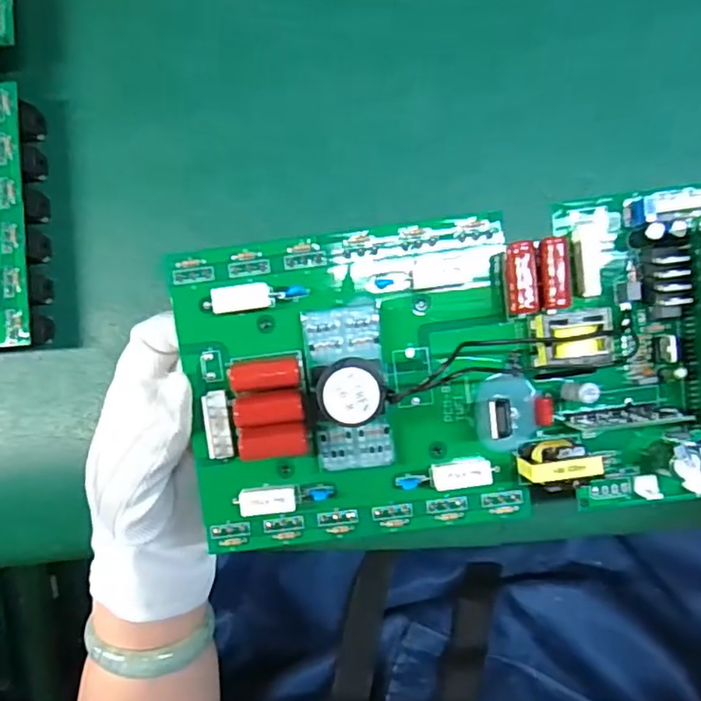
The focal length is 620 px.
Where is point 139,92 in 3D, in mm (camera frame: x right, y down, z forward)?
(-117, -140, 346)

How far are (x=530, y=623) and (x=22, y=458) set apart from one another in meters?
0.343

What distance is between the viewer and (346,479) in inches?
10.00

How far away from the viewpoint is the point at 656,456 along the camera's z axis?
25.5cm

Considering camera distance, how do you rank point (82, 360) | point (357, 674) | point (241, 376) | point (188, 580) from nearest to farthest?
point (241, 376)
point (188, 580)
point (82, 360)
point (357, 674)

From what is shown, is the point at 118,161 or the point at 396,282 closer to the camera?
the point at 396,282

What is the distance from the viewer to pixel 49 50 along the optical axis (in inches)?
13.98

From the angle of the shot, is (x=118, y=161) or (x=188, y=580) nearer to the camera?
(x=188, y=580)

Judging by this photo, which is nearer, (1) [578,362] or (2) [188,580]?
(1) [578,362]

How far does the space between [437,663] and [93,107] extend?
388 millimetres

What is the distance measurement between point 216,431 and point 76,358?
0.143 m

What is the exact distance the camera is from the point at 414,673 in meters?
0.369

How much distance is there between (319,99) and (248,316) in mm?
143

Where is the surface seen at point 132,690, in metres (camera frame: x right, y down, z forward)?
(-0.115, 0.179, 0.305)

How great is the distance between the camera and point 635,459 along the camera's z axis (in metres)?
0.257

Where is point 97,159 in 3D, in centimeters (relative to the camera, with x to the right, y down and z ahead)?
(-14.2, -10.6, 34.8)

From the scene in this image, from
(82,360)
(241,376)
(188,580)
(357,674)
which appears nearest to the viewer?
(241,376)

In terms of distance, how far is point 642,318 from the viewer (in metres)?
0.256

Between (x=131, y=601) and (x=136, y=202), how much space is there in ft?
0.702

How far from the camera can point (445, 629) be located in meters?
0.396

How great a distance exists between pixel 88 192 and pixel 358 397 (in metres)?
0.222

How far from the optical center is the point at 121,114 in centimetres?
34.7

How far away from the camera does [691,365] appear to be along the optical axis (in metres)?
0.255
